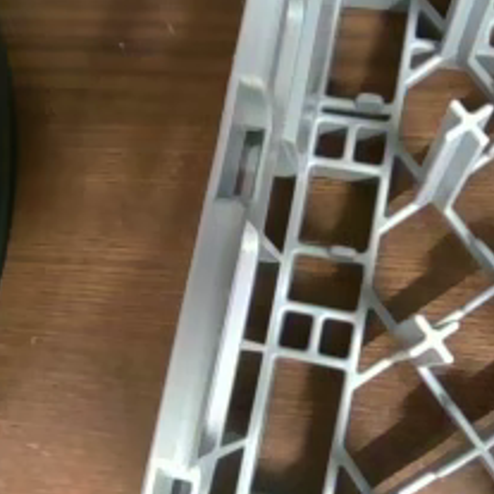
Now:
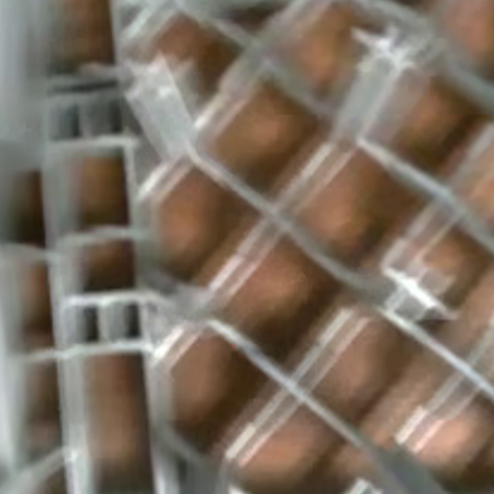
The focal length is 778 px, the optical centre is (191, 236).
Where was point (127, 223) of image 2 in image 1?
[364, 249]
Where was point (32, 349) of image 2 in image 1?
[246, 339]
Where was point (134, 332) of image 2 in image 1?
[343, 352]
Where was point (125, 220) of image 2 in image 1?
[362, 247]
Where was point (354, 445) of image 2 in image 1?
out of view
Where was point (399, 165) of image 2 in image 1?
out of view
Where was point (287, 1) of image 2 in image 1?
out of view
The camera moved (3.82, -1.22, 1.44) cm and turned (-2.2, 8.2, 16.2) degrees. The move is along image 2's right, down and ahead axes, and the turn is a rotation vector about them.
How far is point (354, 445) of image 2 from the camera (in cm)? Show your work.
Same point in image 1: out of view, so can't triangulate
Depth by eye ≈ 25.5 cm
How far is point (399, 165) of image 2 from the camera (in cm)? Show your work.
Same point in image 1: out of view, so can't triangulate
Depth by eye ≈ 25.2 cm
